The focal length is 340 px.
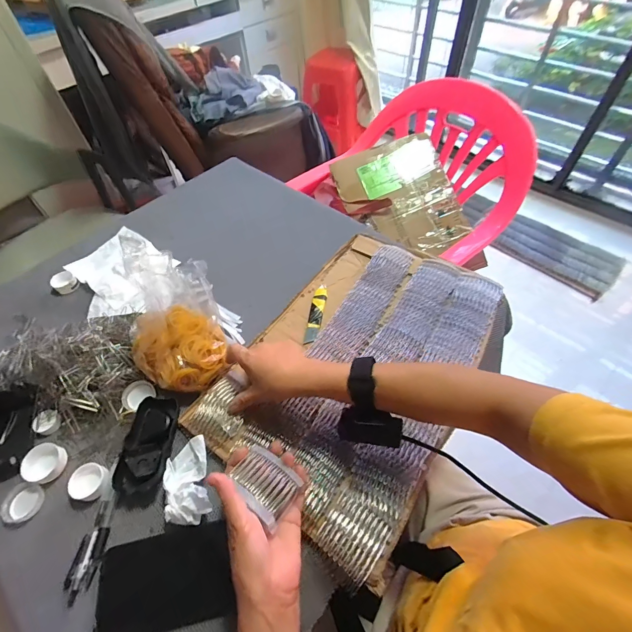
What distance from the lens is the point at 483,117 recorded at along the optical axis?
0.85 metres

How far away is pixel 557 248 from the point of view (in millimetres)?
1552

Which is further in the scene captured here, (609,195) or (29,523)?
(609,195)

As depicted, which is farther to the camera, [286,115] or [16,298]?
[286,115]

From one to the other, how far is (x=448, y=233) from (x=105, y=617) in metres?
0.96

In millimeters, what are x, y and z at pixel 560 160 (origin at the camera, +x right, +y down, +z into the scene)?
(1271, -807, 1769)

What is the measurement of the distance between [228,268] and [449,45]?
1.84 meters

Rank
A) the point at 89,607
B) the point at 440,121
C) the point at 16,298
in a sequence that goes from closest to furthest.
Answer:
1. the point at 89,607
2. the point at 16,298
3. the point at 440,121

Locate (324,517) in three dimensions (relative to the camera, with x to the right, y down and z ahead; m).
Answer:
(0.009, 0.219, 0.371)

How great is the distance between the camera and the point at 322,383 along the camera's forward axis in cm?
36.6

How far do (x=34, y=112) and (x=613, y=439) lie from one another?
183.6 cm

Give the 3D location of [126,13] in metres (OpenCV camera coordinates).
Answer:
(-0.486, -0.776, 0.874)

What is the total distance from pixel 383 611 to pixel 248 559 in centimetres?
29.6

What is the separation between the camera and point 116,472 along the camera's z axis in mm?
397

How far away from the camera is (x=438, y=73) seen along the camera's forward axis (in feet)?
6.23

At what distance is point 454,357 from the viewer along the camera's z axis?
46.6cm

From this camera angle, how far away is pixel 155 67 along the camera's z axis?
0.95m

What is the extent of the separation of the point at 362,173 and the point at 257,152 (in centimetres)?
46.2

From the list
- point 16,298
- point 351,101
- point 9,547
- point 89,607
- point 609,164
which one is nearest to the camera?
point 89,607

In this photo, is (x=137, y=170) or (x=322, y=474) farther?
(x=137, y=170)

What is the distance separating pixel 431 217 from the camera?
931 mm

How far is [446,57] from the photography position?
70.76 inches

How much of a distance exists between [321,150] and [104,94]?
72.1cm
